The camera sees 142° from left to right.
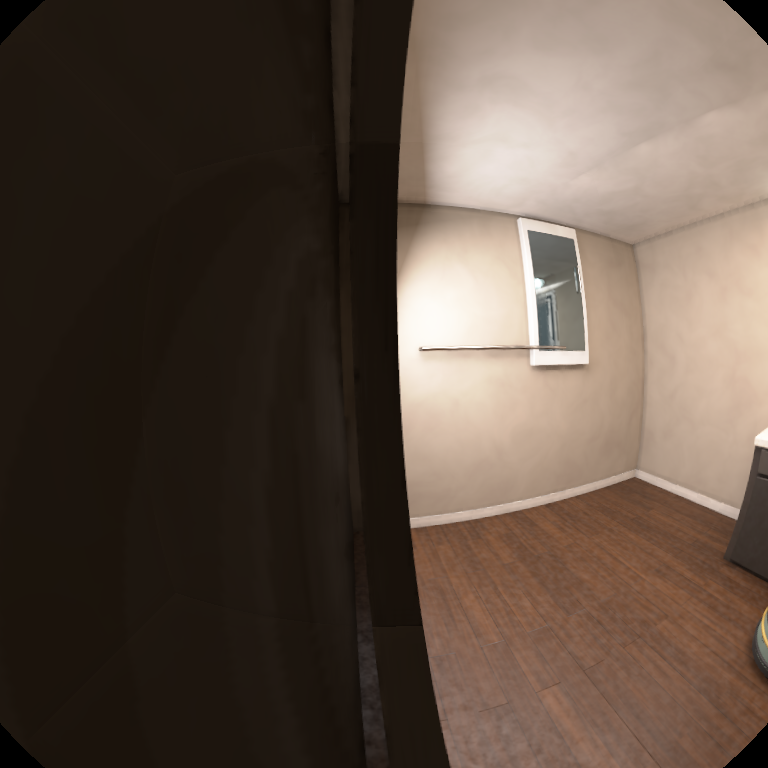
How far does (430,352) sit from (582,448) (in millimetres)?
1795

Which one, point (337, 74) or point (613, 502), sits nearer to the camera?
point (337, 74)

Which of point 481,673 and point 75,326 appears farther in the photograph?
point 481,673

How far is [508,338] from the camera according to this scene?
7.690ft

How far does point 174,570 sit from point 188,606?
0.064 feet

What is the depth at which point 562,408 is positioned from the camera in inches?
96.29

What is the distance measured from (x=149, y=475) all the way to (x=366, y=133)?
0.393 ft

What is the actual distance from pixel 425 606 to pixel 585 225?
3.375 meters

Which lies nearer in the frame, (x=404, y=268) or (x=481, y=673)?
(x=481, y=673)

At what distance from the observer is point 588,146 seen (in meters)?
1.162

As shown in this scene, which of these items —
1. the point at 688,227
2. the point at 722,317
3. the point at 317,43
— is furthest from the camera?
the point at 688,227

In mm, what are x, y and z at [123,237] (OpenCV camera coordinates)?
(-86, -49, 68)

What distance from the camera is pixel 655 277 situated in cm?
221.7

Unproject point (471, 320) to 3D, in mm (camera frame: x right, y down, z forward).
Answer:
(680, -493, 2302)

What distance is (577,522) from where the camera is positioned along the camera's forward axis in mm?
2054

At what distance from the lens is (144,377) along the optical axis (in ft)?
0.289

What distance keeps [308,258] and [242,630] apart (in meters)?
0.557

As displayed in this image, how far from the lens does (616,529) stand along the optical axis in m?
1.794

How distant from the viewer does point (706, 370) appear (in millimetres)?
1712

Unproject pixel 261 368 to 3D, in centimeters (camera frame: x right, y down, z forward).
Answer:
(-10.2, -1.3, 24.3)

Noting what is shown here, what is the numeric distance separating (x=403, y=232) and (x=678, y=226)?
9.055ft

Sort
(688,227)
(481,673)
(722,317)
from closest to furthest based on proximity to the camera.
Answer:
(481,673), (722,317), (688,227)

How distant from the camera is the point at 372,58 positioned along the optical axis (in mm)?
25
